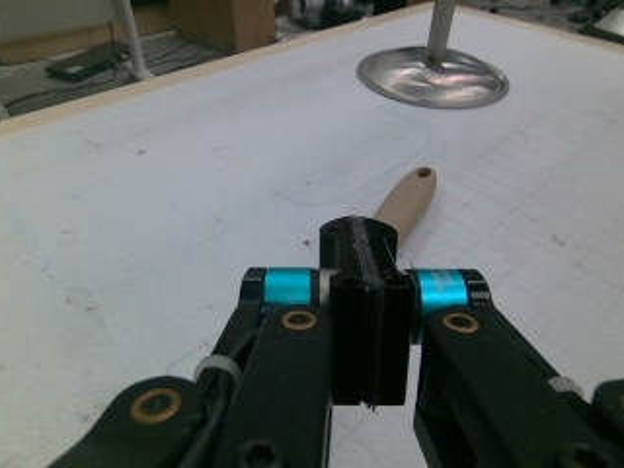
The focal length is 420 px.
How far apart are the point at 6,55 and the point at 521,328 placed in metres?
2.58

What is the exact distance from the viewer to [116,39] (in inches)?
85.87

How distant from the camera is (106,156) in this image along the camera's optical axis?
0.31 meters

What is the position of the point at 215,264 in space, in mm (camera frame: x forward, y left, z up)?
(230, 52, -16)

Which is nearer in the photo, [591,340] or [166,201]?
[591,340]

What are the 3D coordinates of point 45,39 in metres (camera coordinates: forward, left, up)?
(2.084, 1.316, 0.961)

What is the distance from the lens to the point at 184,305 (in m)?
0.21

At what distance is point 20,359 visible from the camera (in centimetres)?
18.6

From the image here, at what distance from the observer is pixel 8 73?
201.5cm

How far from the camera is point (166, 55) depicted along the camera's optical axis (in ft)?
7.20

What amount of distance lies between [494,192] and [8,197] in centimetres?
31.7

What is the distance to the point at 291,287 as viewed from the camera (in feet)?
0.25

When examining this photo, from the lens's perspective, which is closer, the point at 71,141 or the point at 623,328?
the point at 623,328

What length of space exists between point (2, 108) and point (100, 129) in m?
1.70

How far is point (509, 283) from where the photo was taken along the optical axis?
0.22 m

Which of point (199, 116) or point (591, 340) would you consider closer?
point (591, 340)

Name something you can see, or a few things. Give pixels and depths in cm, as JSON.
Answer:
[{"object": "handle", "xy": [406, 201], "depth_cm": 24.7}]

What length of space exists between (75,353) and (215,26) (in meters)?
2.31
